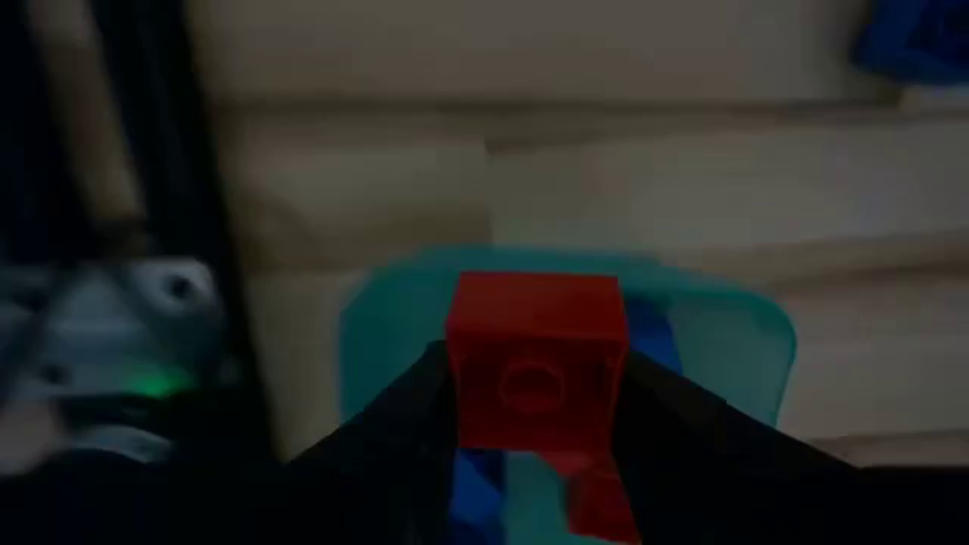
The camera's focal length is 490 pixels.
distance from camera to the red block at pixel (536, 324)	8.6 centimeters
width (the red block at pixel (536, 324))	3.0 centimeters
